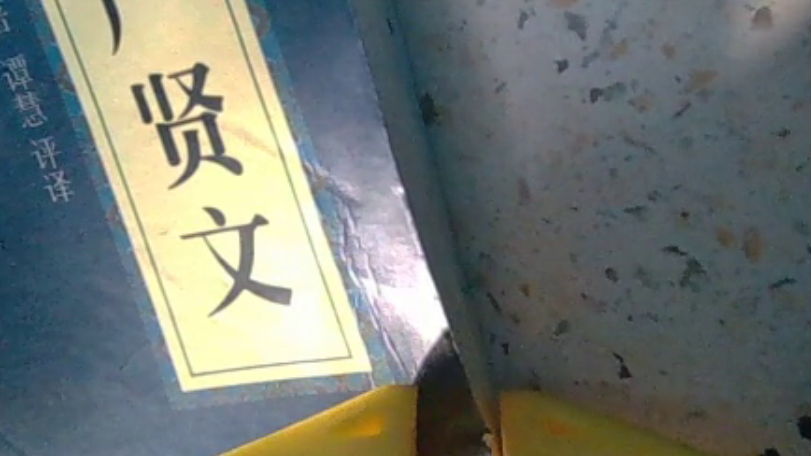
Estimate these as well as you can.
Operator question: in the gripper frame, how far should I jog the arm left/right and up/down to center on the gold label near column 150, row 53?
It's 3.8 centimetres to the left and 4.4 centimetres up.
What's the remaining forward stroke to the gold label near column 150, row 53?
Approx. 1.6 centimetres.
